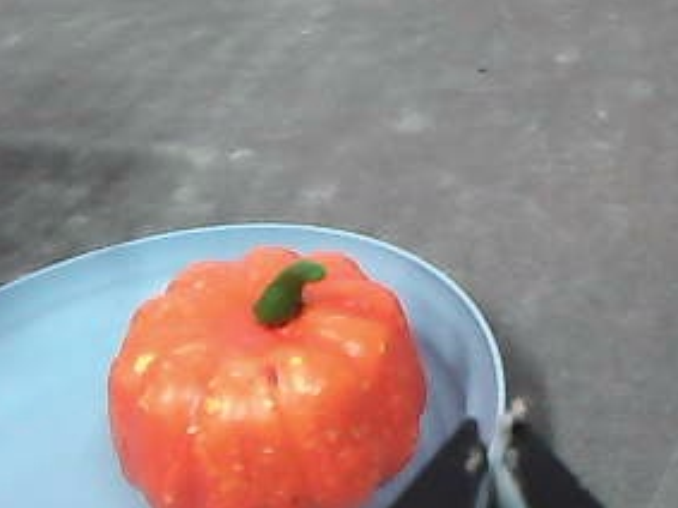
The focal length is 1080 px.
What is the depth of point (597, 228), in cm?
39.5
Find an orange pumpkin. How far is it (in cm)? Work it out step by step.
Pixel: (269, 379)
Endpoints: (113, 439), (415, 345)
Span in pixels = √((415 − 113)² + (439 − 345)²) = 316 px
Real span ≈ 7.9 cm
Distance from the camera = focal length × real span / span in pixels = 1080 × 7.9 / 316 = 27.0 cm
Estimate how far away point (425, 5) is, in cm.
60.1
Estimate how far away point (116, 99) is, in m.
0.543
